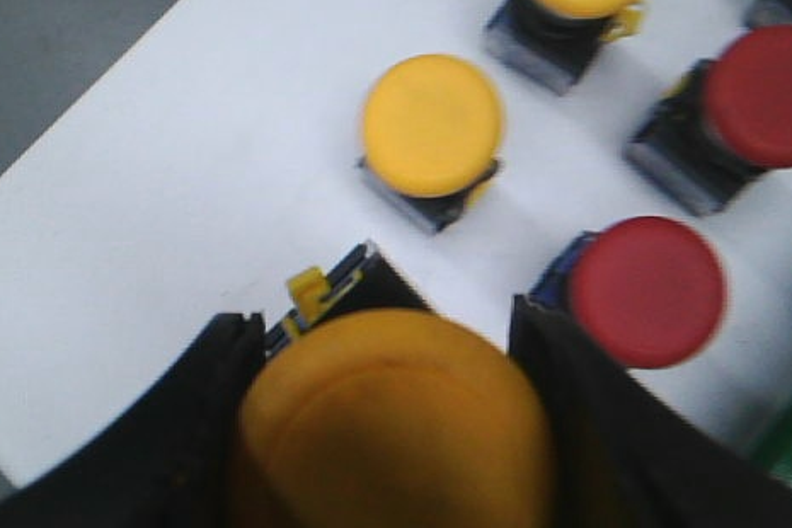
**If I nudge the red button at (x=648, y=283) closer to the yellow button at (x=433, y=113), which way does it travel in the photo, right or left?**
left

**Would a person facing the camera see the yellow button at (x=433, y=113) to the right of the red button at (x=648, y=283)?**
yes

